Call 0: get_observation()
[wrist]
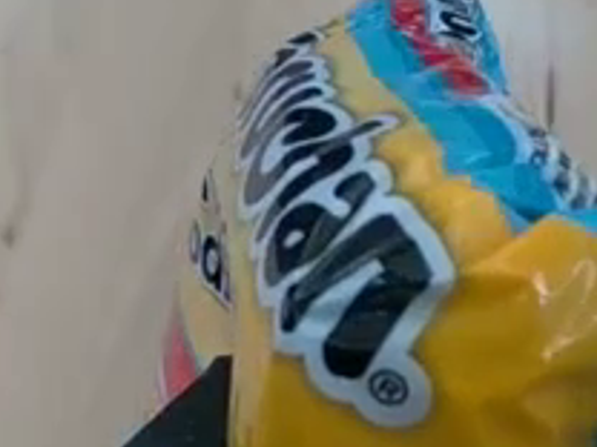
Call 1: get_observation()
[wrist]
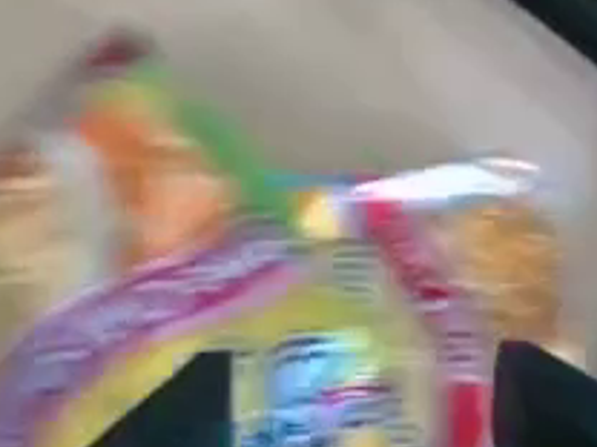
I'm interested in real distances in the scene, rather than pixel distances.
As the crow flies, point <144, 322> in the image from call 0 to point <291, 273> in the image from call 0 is 151 mm.
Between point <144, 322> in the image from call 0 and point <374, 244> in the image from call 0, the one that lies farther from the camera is point <144, 322> in the image from call 0.
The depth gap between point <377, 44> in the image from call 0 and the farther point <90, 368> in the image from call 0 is 108 mm.
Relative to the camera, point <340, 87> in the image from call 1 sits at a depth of 307 mm.
